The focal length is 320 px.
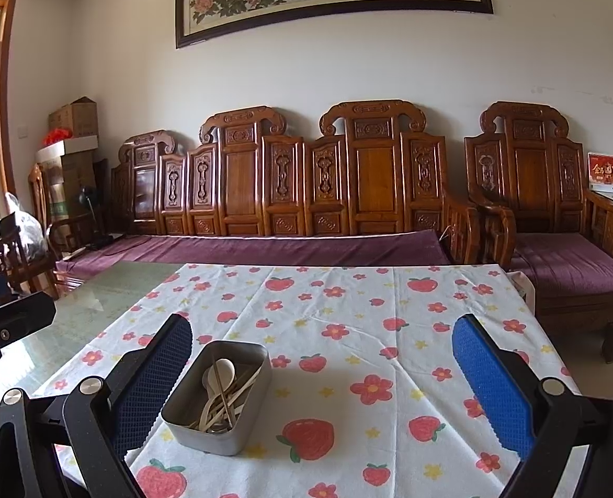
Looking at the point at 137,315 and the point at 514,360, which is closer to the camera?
the point at 514,360

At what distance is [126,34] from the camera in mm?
1619

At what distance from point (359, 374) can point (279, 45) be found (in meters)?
1.61

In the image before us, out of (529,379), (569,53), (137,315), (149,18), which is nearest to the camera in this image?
(529,379)

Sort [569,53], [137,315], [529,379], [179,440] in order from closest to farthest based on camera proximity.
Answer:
[529,379], [179,440], [137,315], [569,53]

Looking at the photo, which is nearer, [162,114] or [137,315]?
[137,315]

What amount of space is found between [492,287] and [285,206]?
3.674ft

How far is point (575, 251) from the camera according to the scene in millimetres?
994

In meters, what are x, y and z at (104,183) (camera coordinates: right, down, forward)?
(-1.460, -0.443, 1.962)

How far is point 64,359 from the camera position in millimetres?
567

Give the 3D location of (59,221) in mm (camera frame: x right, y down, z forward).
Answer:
(-1492, -139, 1516)

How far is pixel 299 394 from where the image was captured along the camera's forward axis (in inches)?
19.54

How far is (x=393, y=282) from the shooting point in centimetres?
82.9

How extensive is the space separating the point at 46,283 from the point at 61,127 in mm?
1108

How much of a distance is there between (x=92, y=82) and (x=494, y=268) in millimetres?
2727

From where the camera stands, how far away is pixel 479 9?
1109mm

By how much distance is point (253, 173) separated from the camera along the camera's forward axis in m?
1.65

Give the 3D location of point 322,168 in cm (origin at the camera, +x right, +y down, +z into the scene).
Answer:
(8.0, -39.6, 155.8)

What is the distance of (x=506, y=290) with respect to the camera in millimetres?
704

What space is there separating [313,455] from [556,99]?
6.077ft

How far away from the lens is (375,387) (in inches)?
19.31

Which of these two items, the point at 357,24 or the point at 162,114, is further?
the point at 162,114

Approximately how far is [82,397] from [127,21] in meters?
2.53
